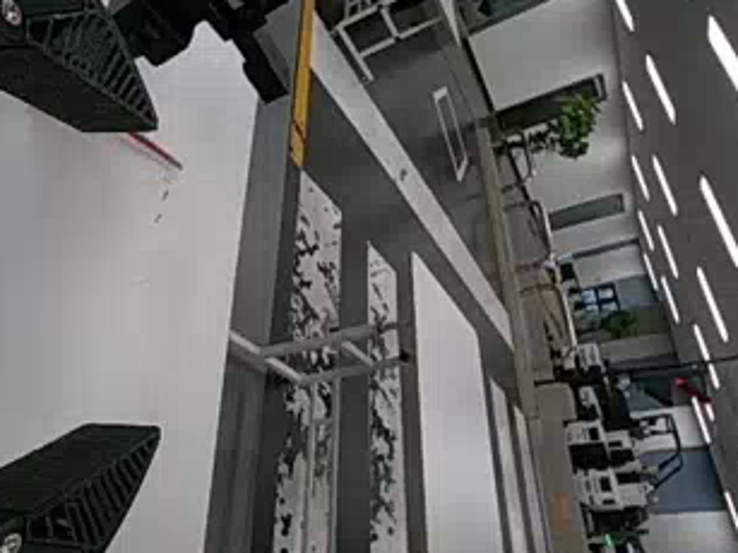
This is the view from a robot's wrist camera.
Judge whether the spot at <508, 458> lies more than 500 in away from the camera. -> No.
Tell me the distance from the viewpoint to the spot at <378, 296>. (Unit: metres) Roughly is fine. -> The depth is 3.07 m.
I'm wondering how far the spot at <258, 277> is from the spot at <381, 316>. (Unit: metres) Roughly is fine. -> Somewhere around 1.12 m.
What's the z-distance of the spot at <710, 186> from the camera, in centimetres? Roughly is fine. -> The depth is 628 cm.
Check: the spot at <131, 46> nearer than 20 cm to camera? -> No.
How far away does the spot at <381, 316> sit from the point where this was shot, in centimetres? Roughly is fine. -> Roughly 303 cm.
